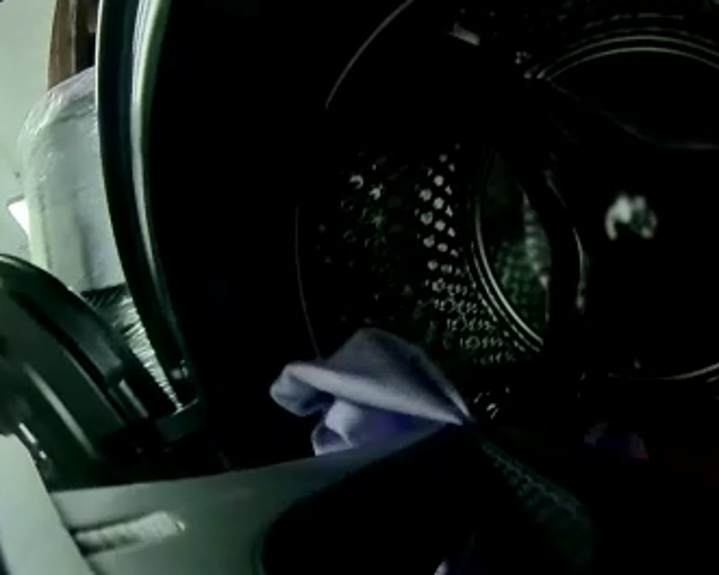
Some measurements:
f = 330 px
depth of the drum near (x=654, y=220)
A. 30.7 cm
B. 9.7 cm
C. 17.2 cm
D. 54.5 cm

A

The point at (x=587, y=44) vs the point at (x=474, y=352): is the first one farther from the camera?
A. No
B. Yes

A

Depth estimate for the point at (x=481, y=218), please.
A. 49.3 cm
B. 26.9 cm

A

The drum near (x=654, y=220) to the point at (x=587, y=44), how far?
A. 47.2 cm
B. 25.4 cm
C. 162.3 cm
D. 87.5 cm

B

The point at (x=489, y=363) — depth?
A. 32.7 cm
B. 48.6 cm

B

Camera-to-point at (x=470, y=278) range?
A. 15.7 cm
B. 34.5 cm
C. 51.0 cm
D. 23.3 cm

C

